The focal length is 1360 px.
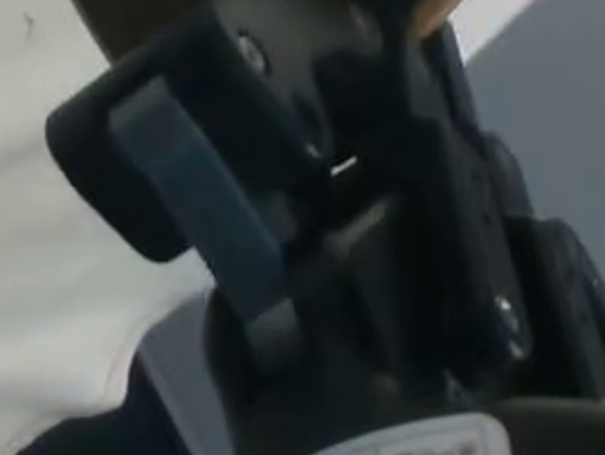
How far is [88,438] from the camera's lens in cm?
144.6

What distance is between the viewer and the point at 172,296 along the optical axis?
723 mm

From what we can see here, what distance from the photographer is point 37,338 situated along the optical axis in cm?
67.2

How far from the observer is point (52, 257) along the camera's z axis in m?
0.601

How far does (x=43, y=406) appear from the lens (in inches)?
30.24

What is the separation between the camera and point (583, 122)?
112.9cm

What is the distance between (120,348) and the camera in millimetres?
749

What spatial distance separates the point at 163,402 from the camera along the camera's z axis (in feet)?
4.860
